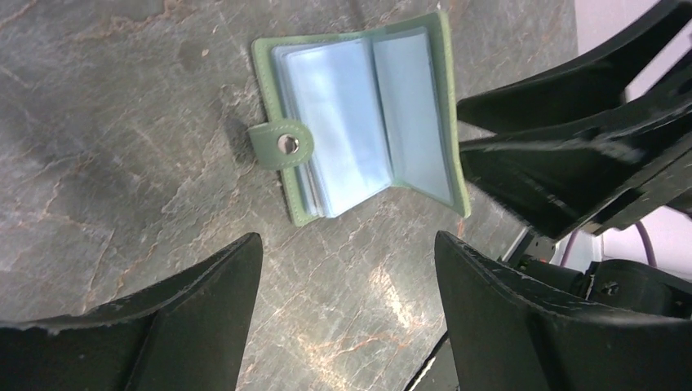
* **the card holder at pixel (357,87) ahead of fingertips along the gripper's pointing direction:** 0.103 m.
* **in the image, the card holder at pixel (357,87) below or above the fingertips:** Above.
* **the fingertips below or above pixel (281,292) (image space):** Above.
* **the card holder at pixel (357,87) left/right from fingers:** Right 0.006 m.
